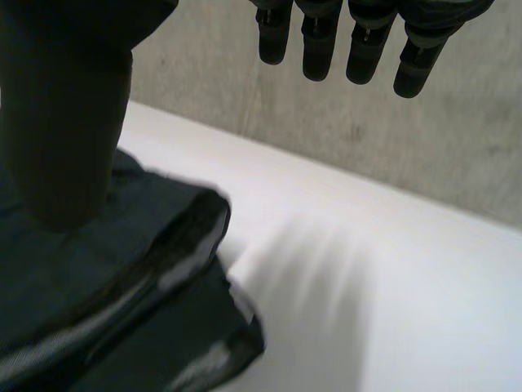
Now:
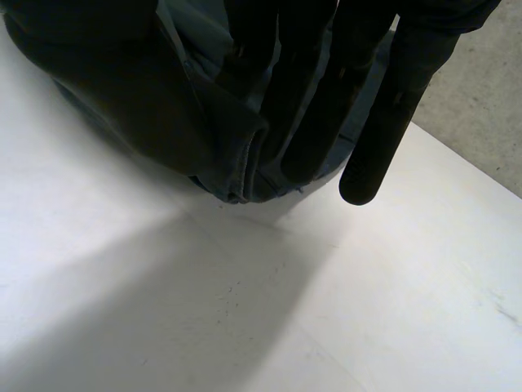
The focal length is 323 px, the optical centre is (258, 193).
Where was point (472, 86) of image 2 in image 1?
[400, 128]
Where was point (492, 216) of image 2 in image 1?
[474, 259]
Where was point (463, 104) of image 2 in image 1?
[399, 147]
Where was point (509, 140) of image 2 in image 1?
[456, 169]
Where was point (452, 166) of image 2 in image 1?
[413, 213]
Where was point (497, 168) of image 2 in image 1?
[457, 198]
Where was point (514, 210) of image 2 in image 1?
[491, 240]
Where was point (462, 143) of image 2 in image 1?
[414, 183]
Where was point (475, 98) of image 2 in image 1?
[407, 138]
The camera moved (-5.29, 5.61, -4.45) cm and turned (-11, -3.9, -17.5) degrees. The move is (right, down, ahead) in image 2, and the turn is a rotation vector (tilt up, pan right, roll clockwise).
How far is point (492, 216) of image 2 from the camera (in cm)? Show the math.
Match in image 1: (474, 259)
Lens distortion: small
Corrected for the turn = (474, 259) rotated by (11, 3.9, 17.5) degrees = (476, 264)
Parallax in y = 264 - 216 = 48 px
Pixels from centre = 264 - 193 = 71 px
Depth = (focal length × move down - pixels from centre × move ahead) / parallax = (323 × 5.61 - 71 × (-4.45)) / 48 = (1812.03 - (-315.95)) / 48 = 2127.98 / 48 = 44.3 cm
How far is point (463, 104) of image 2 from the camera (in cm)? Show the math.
Match in image 1: (399, 147)
Lens distortion: small
Corrected for the turn = (399, 147) rotated by (11, 3.9, 17.5) degrees = (449, 132)
Parallax in y = 132 - 104 = 28 px
Pixels from centre = 132 - 193 = -61 px
Depth = (focal length × move down - pixels from centre × move ahead) / parallax = (323 × 5.61 - (-61) × (-4.45)) / 28 = (1812.03 - 271.45) / 28 = 1540.58 / 28 = 55.0 cm
